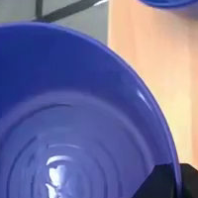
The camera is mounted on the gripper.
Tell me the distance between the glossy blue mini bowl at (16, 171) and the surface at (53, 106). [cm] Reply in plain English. Roughly 3.4 cm.
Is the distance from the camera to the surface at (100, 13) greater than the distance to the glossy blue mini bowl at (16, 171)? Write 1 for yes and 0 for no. 1
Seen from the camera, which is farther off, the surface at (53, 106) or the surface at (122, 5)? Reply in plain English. I'd go with the surface at (122, 5).
